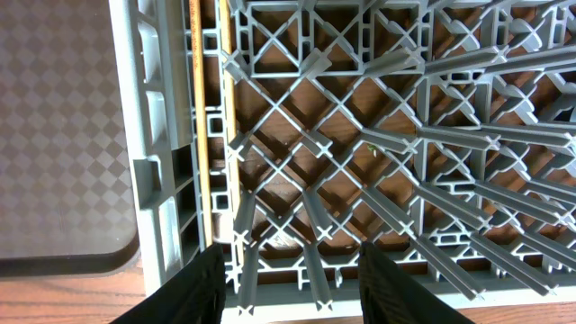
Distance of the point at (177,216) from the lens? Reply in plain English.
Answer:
That's 20.9 cm.
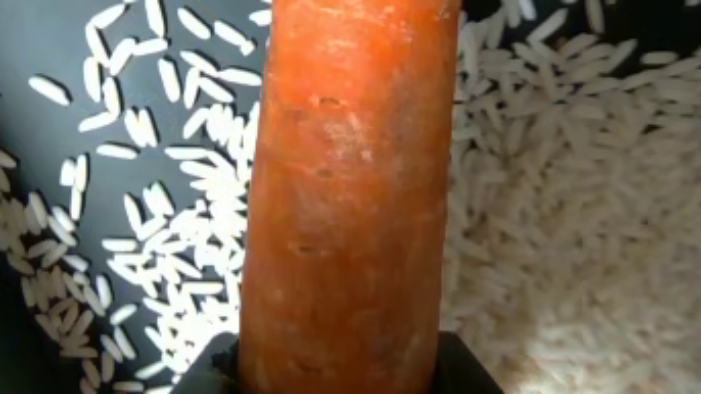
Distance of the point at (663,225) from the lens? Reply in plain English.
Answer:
That's 11.9 cm.
